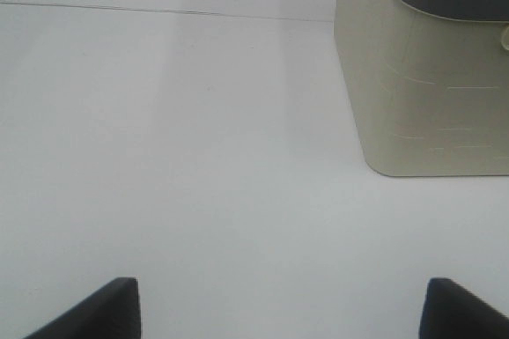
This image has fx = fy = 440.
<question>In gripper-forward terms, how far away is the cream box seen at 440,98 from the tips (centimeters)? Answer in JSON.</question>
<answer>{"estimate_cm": 29.7}</answer>
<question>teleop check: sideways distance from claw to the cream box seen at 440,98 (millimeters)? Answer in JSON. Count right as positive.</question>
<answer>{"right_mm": 148}</answer>
